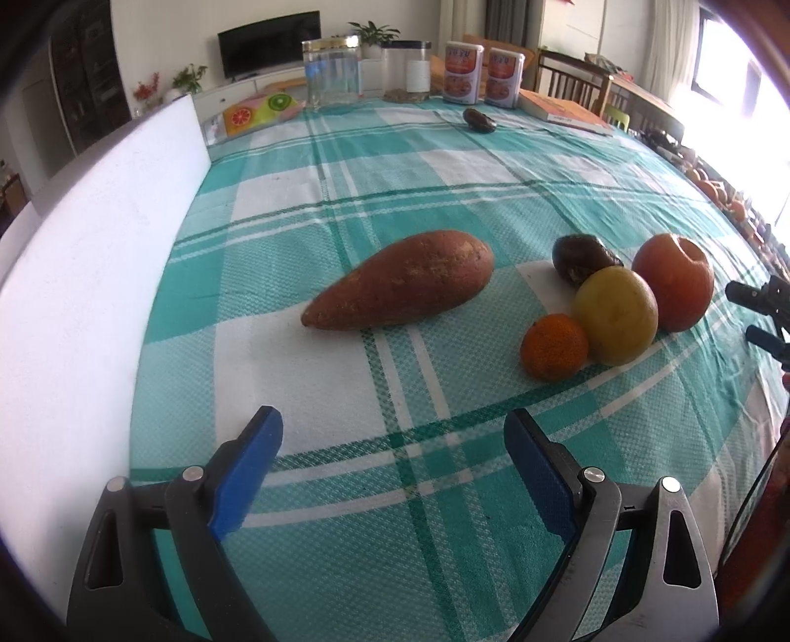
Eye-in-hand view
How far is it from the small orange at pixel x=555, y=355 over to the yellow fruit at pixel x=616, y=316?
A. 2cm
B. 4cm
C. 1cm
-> B
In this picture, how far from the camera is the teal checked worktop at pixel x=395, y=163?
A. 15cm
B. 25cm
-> B
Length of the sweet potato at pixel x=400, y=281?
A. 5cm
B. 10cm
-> B
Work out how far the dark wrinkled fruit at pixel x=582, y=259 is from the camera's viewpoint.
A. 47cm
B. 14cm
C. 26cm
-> B
